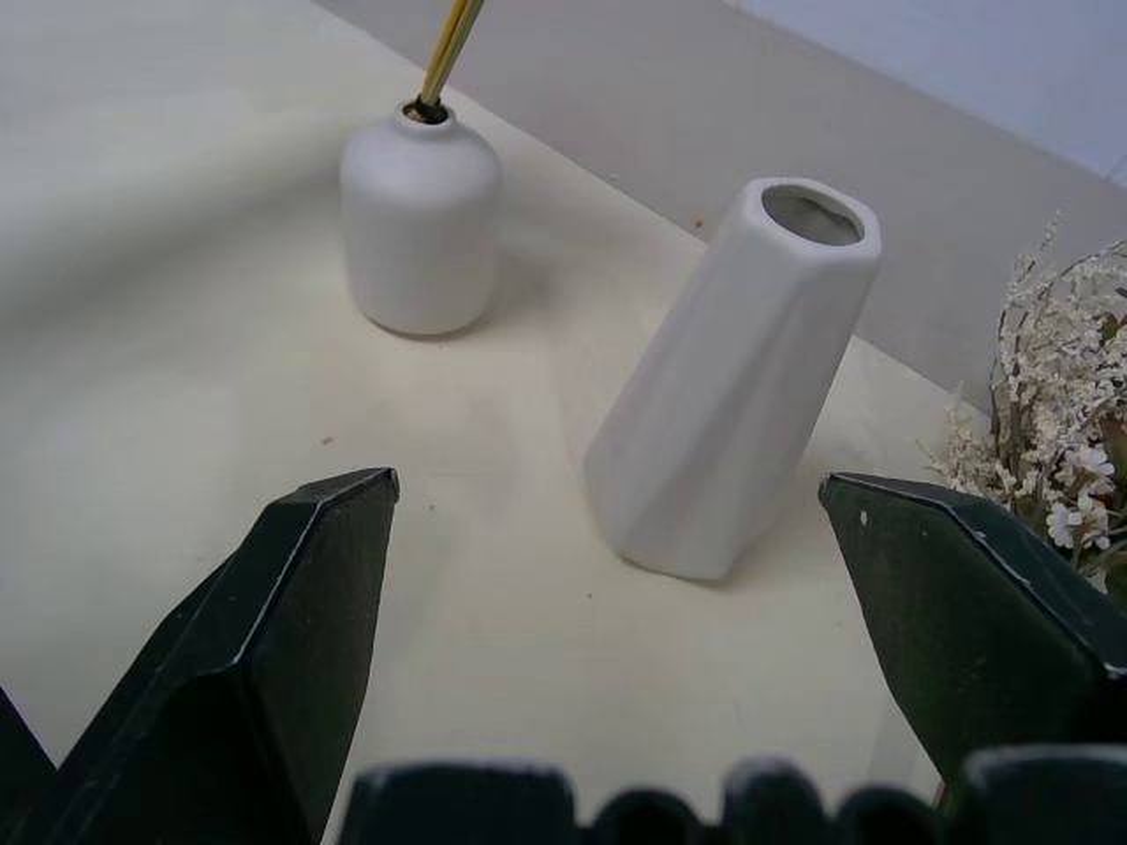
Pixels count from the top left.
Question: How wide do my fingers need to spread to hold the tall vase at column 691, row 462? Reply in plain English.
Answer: In reality, the tall vase at column 691, row 462 is 6.0cm wide.

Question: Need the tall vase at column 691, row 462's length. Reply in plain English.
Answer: Measured end to end, the tall vase at column 691, row 462 is approximately 15.4cm.

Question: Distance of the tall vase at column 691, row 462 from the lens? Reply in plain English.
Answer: The distance from the camera to the tall vase at column 691, row 462 is 24.3cm.

